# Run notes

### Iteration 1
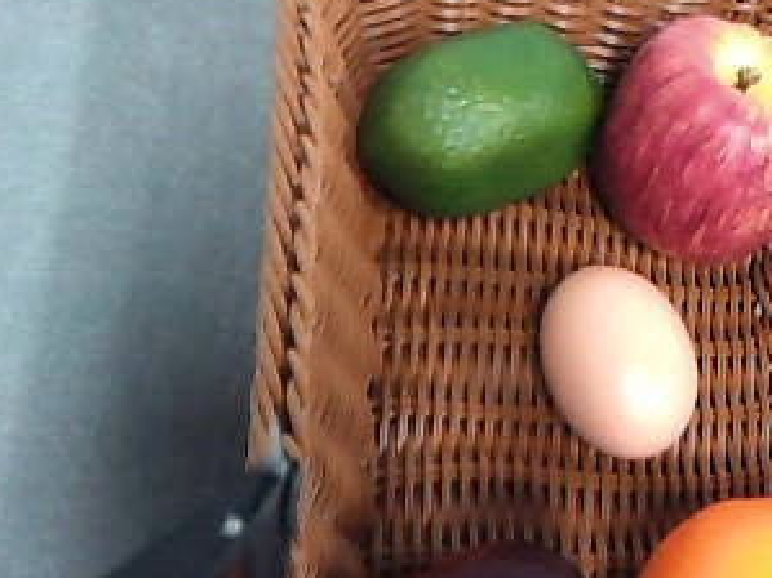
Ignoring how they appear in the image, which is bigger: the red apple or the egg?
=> the red apple
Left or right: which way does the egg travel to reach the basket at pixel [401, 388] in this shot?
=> left
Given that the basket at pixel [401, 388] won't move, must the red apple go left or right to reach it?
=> left

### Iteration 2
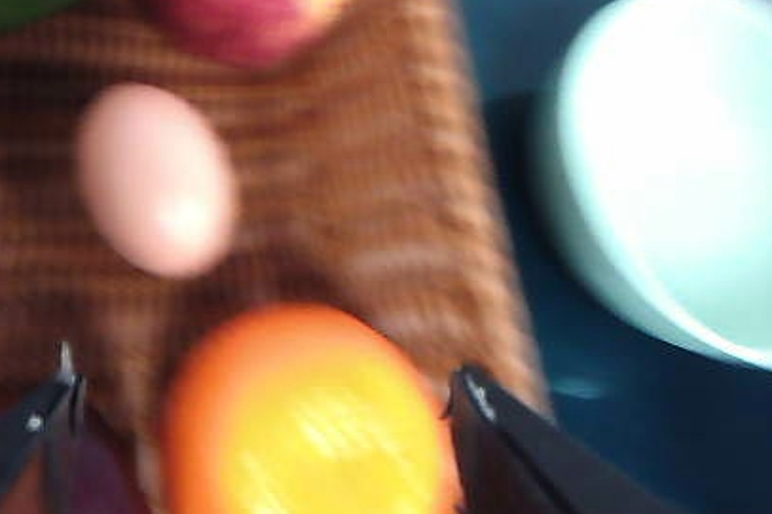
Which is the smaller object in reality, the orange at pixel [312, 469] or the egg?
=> the egg
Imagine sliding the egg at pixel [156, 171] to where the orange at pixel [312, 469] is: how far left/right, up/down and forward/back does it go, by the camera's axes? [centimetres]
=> 4.3 cm to the right, 7.5 cm down, 3.4 cm back
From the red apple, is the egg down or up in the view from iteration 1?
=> down
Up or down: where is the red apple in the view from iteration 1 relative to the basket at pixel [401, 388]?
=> up
